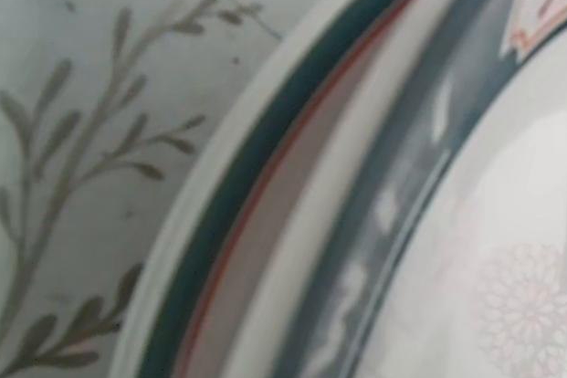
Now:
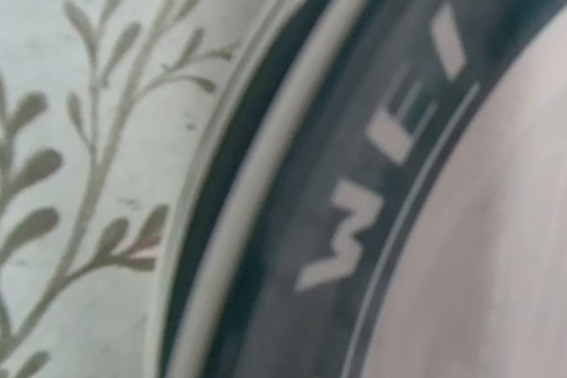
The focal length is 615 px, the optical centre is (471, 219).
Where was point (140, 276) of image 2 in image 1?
[67, 374]
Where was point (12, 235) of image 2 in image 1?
out of view
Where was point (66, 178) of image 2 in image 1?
out of view
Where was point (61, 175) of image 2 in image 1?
out of view
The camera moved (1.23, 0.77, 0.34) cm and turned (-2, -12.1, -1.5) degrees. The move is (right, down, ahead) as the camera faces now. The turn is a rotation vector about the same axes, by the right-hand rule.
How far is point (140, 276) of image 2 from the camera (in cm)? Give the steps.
Same point in image 1: (67, 374)
Lens distortion: small, but non-square pixels can throw off triangulation
Depth: about 9.2 cm
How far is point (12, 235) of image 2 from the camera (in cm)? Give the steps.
Same point in image 1: out of view, so can't triangulate
Depth: about 8.1 cm
